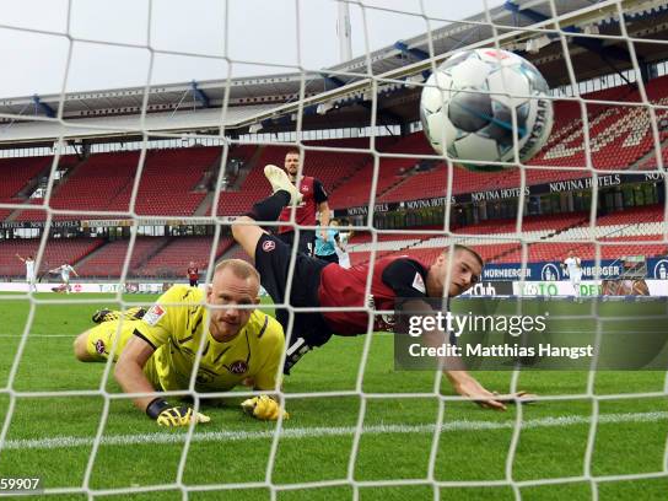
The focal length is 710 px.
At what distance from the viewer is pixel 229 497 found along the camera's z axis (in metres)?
2.33

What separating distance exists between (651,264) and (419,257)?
646cm

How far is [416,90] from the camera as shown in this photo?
2489cm

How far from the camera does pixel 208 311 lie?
284 cm

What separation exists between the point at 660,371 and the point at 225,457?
4.39 meters

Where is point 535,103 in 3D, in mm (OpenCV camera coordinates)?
(1024, -744, 3628)

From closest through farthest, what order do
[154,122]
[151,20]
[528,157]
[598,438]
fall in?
[151,20]
[598,438]
[528,157]
[154,122]

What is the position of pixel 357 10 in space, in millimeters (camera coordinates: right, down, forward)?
(123, -1234, 3669)

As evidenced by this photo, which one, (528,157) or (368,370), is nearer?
(528,157)

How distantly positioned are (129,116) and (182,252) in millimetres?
6166

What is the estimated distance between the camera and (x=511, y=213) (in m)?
23.0

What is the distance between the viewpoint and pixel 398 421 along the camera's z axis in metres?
3.62

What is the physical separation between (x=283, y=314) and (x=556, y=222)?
1896 centimetres

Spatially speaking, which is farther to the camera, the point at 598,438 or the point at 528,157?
the point at 528,157

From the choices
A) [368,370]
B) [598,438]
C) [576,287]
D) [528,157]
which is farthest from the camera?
[576,287]

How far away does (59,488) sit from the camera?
2.40 meters

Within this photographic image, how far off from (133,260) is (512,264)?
19.1m

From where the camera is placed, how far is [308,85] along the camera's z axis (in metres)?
24.8

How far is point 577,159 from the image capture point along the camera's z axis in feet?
68.2

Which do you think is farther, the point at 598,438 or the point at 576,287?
the point at 576,287

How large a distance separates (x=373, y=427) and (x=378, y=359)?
3.46m

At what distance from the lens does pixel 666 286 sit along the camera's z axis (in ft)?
41.9

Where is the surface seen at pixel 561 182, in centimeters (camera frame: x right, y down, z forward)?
(662, -198, 2080)
